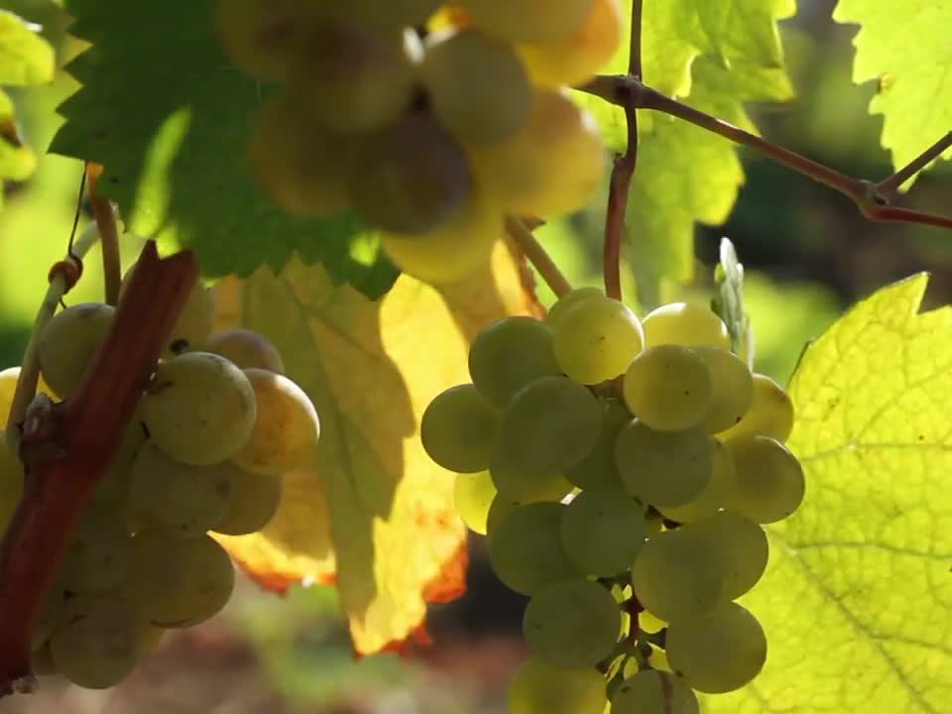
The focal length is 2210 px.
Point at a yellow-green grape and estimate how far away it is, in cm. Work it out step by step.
Pixel: (544, 159)
Opposite edges: (489, 192), (598, 129)
Apparent span = √((598 - 489)² + (192 - 129)²) = 126 px
Real span ≈ 1.6 cm
Depth = focal length · real span / apparent span = 2210 · 1.6 / 126 = 28.1 cm
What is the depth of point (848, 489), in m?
0.438
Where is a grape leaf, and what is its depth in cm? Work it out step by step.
Pixel: (368, 436)
Opposite edges: (365, 654), (372, 302)
Apparent span = √((372 - 365)² + (654 - 302)²) = 352 px
Real span ≈ 7.6 cm
Depth = focal length · real span / apparent span = 2210 · 7.6 / 352 = 47.7 cm
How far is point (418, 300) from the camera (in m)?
0.473
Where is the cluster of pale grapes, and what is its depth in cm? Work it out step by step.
Pixel: (620, 498)
Opposite edges: (578, 293), (665, 708)
Apparent span = √((665 - 578)² + (708 - 293)²) = 424 px
Real span ≈ 7.0 cm
Depth = focal length · real span / apparent span = 2210 · 7.0 / 424 = 36.5 cm
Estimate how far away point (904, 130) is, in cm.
47.9
